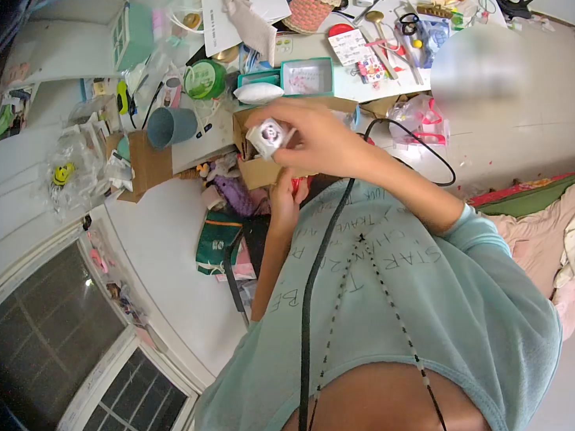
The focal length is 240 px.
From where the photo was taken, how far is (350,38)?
0.393m

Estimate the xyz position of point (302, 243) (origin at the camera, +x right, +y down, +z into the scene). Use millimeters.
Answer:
(23, 42, 359)

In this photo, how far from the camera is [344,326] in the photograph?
0.195 m

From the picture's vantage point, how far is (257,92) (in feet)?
1.345

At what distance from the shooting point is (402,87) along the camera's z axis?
426 millimetres

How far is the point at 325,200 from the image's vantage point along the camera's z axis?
41.9 centimetres

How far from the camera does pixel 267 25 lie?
34.7 centimetres

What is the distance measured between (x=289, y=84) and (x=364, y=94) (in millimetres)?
166

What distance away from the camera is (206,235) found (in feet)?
3.747

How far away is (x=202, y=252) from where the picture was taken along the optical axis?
105.8cm

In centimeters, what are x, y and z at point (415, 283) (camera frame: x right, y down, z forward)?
(11.1, 6.1, 18.5)

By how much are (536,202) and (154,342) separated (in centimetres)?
172.1

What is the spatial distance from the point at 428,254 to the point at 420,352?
0.339ft

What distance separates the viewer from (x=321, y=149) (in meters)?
0.225

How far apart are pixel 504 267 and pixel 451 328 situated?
0.100 meters

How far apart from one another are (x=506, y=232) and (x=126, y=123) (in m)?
1.430

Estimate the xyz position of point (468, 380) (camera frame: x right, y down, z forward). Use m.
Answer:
(0.118, 0.116, 0.099)
